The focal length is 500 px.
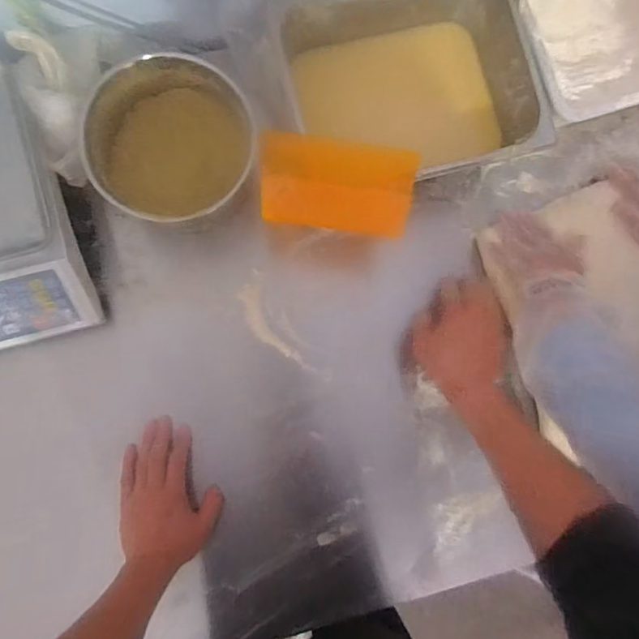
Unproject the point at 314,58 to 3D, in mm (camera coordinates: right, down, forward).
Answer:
(-7, -355, 682)

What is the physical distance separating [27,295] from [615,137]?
2.766ft

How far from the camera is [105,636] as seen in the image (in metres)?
0.507

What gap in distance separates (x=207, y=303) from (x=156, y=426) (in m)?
0.176

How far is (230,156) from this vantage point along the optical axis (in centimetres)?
67.7

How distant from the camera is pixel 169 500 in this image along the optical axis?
61.8 cm

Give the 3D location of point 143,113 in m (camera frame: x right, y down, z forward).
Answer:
(-0.229, -0.269, 0.653)

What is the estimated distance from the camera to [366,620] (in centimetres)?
84.3

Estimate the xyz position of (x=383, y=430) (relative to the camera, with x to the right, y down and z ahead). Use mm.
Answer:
(88, 153, 693)

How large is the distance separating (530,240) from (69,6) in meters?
0.643

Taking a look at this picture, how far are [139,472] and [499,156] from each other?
606mm

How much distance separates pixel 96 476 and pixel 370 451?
693 millimetres

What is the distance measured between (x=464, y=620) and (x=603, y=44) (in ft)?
4.952

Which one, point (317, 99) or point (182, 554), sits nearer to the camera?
point (182, 554)

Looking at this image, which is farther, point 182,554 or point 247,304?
point 247,304

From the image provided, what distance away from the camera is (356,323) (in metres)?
0.705

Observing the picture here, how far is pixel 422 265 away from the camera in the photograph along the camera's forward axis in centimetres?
71.1

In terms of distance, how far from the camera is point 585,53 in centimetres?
72.3

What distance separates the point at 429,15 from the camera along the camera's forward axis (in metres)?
0.686

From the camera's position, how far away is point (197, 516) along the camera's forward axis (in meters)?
0.625

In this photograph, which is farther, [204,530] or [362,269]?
[362,269]
